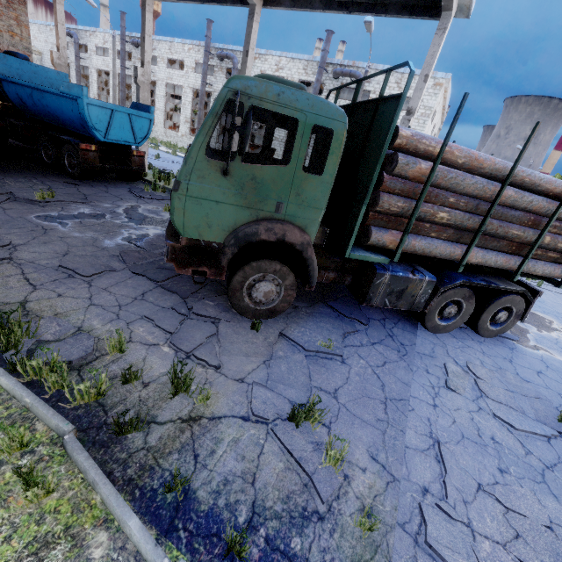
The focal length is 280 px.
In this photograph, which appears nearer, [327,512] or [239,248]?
[327,512]

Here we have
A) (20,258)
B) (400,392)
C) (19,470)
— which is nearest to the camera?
(19,470)

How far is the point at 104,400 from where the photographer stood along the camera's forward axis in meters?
3.16

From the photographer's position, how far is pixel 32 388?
3.09 metres

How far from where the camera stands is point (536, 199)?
5109 mm

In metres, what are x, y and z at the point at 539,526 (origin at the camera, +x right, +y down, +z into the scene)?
(2.75, 2.61, 2.99)

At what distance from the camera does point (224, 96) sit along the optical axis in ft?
11.7

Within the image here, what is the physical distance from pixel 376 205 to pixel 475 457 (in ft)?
12.3

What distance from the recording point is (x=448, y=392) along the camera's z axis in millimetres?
4730

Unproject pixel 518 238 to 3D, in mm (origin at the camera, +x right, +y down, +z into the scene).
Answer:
(4573, -820, 5410)

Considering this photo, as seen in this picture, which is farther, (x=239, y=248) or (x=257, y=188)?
(x=239, y=248)

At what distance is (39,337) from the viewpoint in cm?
368

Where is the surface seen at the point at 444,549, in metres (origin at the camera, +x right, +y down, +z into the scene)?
(1.50, 2.46, 2.58)

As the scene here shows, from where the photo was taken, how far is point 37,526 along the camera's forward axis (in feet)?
7.01

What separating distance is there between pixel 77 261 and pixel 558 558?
7.94 m

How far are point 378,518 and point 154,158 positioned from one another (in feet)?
81.3

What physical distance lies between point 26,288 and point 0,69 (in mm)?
13250

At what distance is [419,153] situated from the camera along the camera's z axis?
4266 millimetres

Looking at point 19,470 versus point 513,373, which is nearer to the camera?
point 19,470

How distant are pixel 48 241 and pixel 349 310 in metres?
6.84

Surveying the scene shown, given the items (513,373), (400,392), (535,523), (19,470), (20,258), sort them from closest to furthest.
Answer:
(19,470) → (535,523) → (400,392) → (20,258) → (513,373)

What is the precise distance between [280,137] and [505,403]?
102 feet

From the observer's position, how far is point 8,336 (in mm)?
3252
